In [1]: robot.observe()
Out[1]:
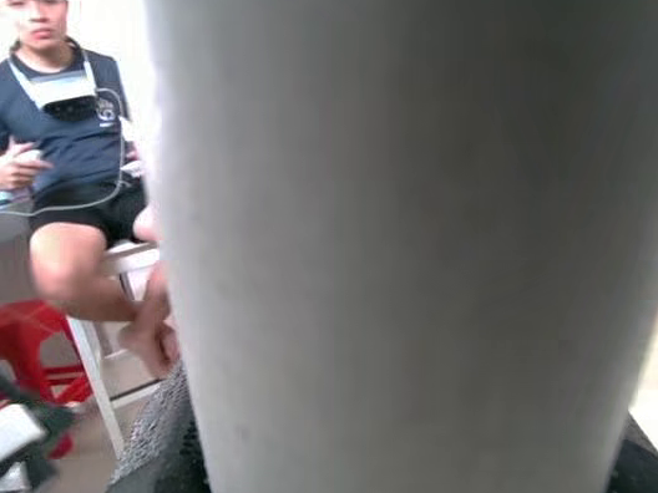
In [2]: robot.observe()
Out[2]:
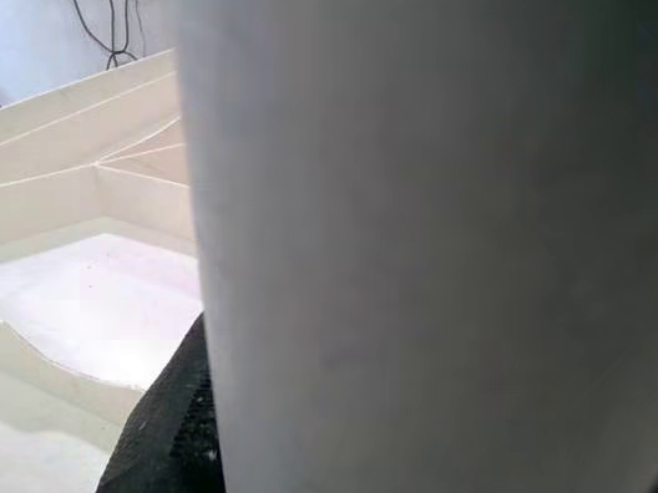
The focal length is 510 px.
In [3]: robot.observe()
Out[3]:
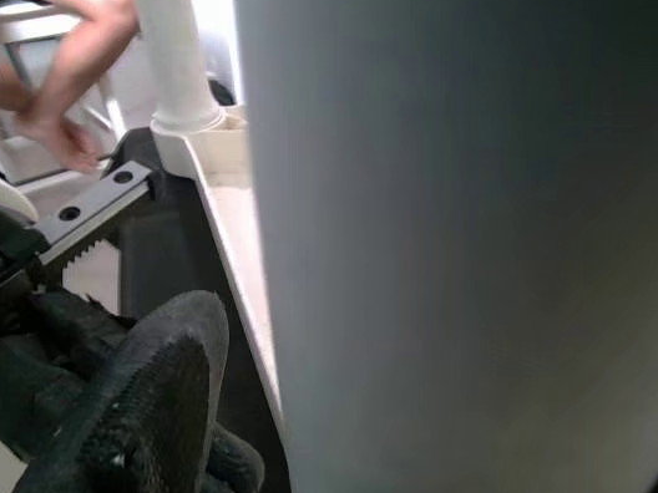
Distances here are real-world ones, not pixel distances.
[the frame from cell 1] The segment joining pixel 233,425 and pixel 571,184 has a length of 4.6 cm.
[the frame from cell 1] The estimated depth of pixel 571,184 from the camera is 4.5 cm.
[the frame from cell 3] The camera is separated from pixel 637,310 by 5.7 cm.
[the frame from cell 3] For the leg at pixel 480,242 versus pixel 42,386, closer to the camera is the leg at pixel 480,242.
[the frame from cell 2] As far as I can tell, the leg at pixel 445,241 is 4.6 cm from the camera.
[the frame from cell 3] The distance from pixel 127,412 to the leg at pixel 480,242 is 4.7 cm.
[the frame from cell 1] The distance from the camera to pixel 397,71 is 4.1 cm.
